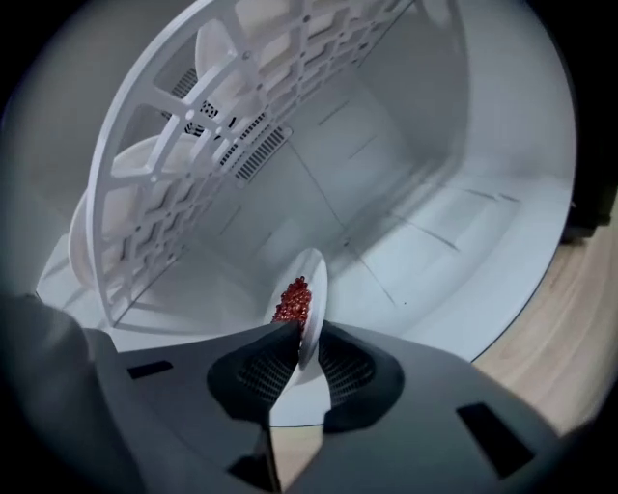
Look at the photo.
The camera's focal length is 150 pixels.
Find the distance between the surface at <245, 202> and the camera. Report lengths in mm. 188mm
Find the distance between the surface at <426, 205> and the camera. Report lengths in mm. 125mm
Find the distance between the surface at <239, 313> and the camera. Report lengths in mm. 198mm
Find the distance between the surface at <294, 164> and the camera. Report lengths in mm. 173mm
